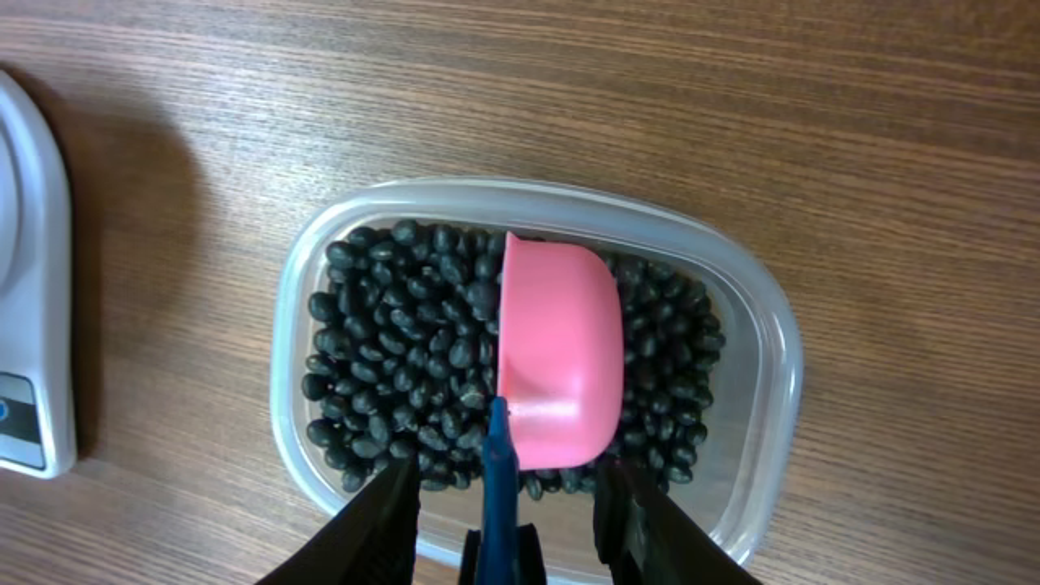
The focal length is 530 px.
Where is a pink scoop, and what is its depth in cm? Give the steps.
Position in the image: (561, 343)
Edge pixels: (557, 466), (565, 244)
Apparent size = √((565 - 557)² + (466 - 244)²) = 222 px
True size ≈ 6.5 cm
Depth = focal length · true size / apparent size = 530 · 6.5 / 222 = 15.5 cm
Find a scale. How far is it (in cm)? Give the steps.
Position in the image: (38, 428)
Edge pixels: (38, 111), (38, 476)
Apparent size = 476 - 111 = 365 px
True size ≈ 19.3 cm
Depth = focal length · true size / apparent size = 530 · 19.3 / 365 = 28.0 cm
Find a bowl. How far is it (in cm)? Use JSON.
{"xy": [597, 220], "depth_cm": 14.9}
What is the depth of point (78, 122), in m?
0.270
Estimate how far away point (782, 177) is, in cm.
20.2
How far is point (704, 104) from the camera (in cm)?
20.5
